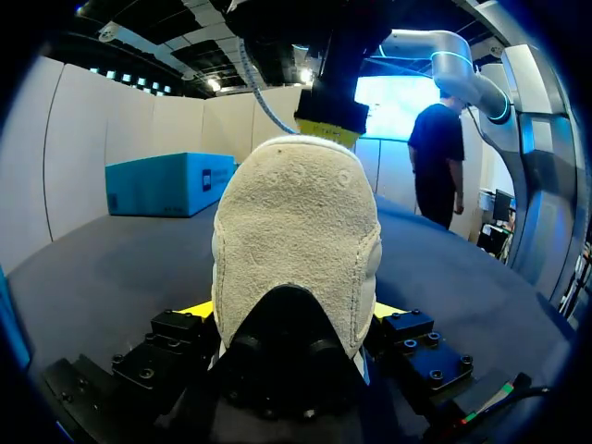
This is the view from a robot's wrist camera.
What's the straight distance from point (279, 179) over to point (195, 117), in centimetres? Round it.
296 centimetres or so.
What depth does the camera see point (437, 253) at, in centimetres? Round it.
Approximately 26 centimetres.
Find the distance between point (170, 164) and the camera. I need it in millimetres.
338 millimetres or so.
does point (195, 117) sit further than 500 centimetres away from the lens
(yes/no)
No
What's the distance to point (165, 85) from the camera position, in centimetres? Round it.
That's 296 centimetres.
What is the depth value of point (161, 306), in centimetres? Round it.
Around 13 centimetres.
